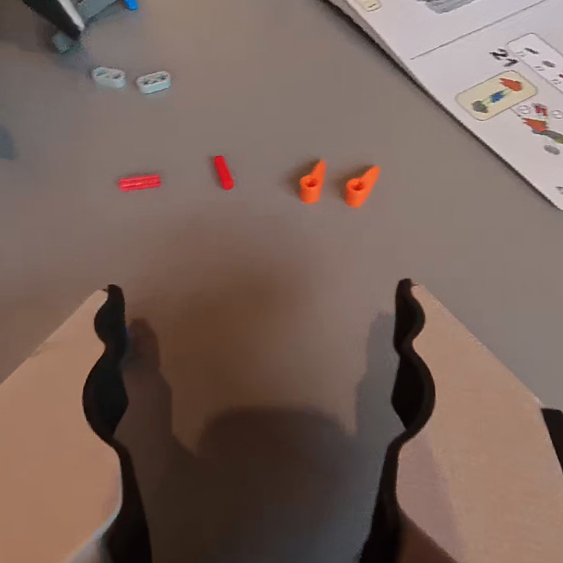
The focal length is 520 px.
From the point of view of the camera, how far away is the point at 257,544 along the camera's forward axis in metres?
0.142

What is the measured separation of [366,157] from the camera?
0.224m

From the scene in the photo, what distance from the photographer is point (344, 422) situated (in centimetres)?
16.2

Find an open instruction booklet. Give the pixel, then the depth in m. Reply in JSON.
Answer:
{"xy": [487, 10], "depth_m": 0.268}

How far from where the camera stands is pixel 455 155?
0.735 feet

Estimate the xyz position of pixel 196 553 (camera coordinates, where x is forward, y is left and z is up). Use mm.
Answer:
(141, 24, -78)

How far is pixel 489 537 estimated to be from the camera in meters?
0.067

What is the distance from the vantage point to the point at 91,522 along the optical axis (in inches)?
2.64

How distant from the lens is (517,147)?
0.223 meters

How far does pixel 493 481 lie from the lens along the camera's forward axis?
0.075 m
